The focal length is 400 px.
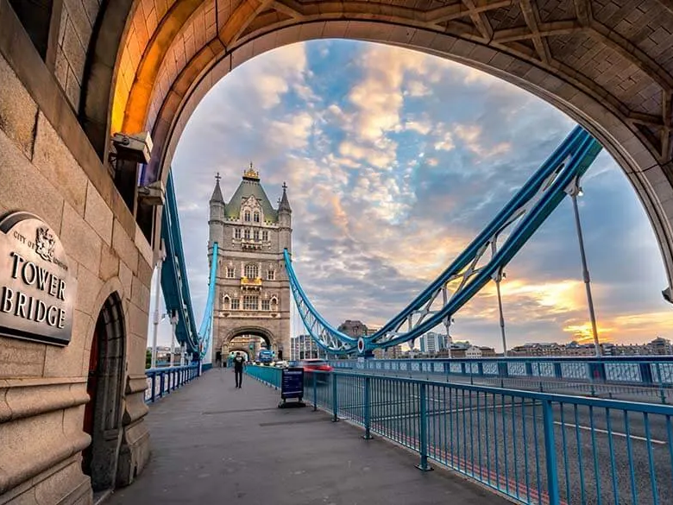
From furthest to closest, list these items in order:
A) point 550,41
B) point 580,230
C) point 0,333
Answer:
1. point 580,230
2. point 550,41
3. point 0,333

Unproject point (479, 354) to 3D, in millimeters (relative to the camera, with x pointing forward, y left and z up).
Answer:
(34763, -12509, -8921)

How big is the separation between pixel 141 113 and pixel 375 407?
18.4 feet

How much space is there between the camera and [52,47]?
2.86 meters

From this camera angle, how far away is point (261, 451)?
18.5 ft

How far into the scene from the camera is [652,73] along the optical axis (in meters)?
11.2

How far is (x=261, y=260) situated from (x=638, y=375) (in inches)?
2726

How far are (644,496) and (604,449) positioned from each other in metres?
1.89

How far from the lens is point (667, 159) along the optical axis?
494 inches

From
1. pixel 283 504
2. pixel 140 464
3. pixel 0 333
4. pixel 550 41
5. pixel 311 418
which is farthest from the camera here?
pixel 550 41

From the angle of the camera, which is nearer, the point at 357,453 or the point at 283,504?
the point at 283,504

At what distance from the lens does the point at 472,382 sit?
49.6 ft

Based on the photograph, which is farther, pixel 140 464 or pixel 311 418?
pixel 311 418

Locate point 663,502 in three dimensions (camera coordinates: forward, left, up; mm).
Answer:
(3773, -3152, -2416)

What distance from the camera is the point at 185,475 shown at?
465 cm

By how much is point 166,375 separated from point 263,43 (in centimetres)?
1236

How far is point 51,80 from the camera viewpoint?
2755 mm

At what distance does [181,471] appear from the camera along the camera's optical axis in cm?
479

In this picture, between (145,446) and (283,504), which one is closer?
(283,504)

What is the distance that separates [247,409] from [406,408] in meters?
5.79

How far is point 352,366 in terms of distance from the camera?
37713 mm

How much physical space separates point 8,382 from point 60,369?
773mm

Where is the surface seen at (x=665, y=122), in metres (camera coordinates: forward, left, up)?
(11.94, -10.05, 3.97)
